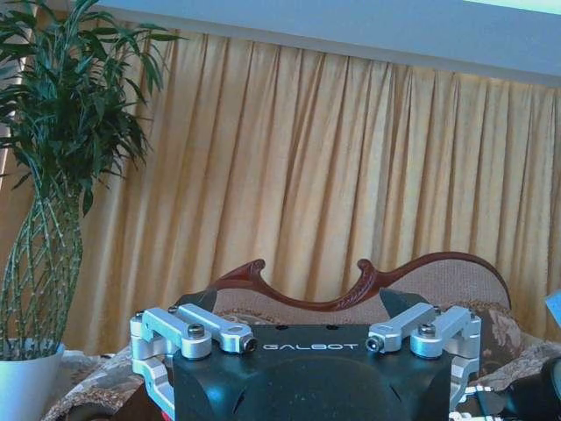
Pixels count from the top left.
From the lens, the spot at (330,89) is about 8 feet away.
From where the picture was taken, the spot at (269,170) is about 8 feet away.
The 3D distance between the spot at (230,111) and the spot at (490,145) comes to 6 feet.
The z-distance from the camera to the spot at (22,239) is 5 feet.
Measured from the camera, the spot at (89,39) is 6 feet away.
